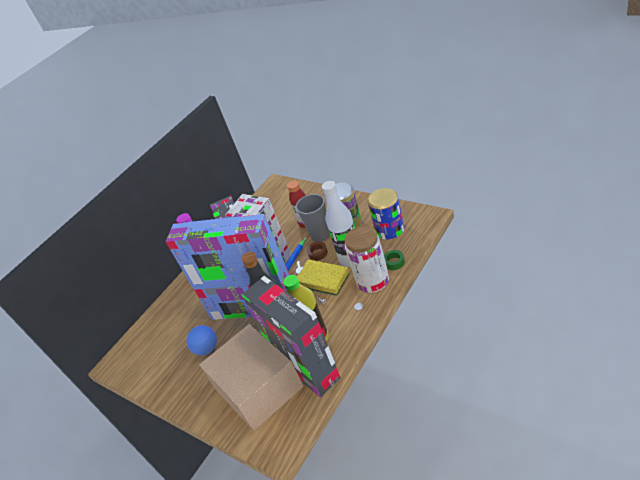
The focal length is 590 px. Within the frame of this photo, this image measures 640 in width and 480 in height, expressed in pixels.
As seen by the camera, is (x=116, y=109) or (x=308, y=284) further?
(x=116, y=109)

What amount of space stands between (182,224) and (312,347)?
1.312 ft

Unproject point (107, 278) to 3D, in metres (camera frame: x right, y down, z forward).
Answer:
(-0.547, 0.099, 1.526)

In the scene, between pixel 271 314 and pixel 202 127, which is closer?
pixel 271 314

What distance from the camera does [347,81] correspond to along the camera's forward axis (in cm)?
367.0

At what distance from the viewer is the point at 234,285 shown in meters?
1.31

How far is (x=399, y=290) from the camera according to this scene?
133.5cm

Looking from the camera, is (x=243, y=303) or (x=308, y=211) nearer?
(x=243, y=303)

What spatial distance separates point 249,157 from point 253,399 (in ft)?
7.69

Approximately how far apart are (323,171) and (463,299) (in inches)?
44.36

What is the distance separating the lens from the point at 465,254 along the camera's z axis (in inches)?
94.59

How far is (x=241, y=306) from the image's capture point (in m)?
1.36

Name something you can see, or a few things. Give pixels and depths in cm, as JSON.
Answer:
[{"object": "ball", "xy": [201, 340], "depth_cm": 129.7}, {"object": "box", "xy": [252, 376], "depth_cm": 115.0}]

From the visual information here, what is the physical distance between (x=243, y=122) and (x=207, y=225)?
2491 mm

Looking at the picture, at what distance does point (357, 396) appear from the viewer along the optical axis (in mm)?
2055

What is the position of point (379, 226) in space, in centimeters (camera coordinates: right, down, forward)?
(14.4, -3.3, 143.4)

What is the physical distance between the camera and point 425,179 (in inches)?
110.44

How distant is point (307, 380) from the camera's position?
3.854 feet
